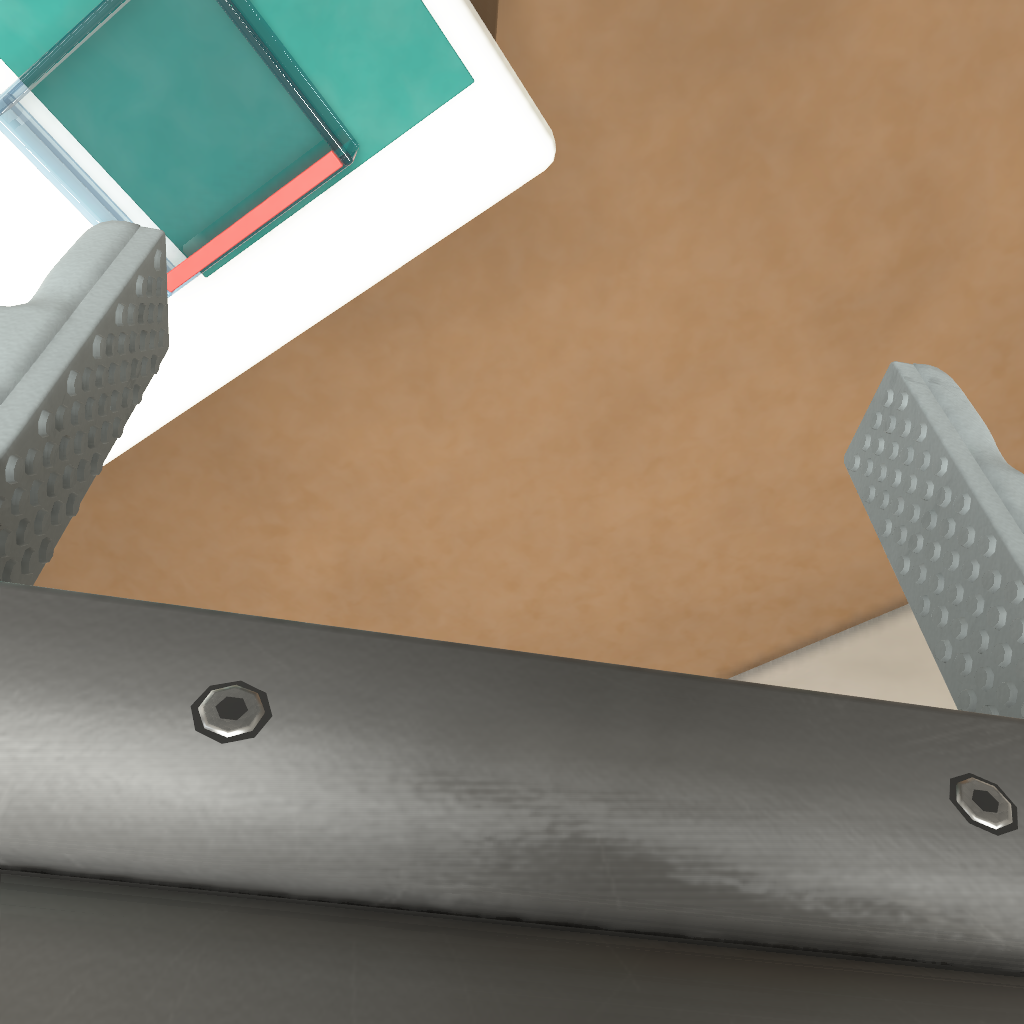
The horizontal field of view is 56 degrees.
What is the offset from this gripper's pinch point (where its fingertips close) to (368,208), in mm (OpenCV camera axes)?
(-107, -194, 543)

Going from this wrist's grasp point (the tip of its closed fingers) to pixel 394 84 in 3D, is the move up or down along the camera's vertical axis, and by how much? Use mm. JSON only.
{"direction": "up", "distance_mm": 259}

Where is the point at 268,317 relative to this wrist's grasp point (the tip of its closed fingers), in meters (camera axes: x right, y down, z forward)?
(-0.193, -0.127, 0.597)

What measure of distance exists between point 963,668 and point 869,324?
1.551 m

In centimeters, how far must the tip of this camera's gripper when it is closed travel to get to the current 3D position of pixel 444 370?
146.9

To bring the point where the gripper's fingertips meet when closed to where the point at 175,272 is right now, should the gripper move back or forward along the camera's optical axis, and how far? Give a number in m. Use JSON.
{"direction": "forward", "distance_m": 0.537}

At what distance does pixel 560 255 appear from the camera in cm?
147.4

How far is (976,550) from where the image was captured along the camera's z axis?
122 mm

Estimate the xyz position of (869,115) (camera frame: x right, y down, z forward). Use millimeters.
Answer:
(501, -555, 1344)

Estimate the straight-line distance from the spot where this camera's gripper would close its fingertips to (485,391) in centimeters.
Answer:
148.6

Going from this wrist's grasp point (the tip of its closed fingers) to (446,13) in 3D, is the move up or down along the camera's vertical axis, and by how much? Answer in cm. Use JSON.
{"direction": "up", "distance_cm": 29.5}

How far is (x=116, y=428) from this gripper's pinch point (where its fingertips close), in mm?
62

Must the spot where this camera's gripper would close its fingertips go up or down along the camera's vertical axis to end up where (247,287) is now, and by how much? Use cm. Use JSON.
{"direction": "up", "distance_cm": 14.6}

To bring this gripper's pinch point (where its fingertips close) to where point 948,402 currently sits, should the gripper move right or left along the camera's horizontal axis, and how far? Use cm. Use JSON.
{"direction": "right", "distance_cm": 6.1}

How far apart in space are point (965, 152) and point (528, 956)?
157.1cm

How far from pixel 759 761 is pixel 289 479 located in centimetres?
173.1

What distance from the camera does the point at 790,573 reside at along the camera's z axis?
188.1 cm

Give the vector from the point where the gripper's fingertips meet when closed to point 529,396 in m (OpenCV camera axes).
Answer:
(0.027, -0.171, 1.480)

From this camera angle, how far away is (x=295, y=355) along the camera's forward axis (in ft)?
5.195

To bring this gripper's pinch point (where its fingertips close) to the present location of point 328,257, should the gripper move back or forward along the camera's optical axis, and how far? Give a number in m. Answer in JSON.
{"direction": "forward", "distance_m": 0.567}
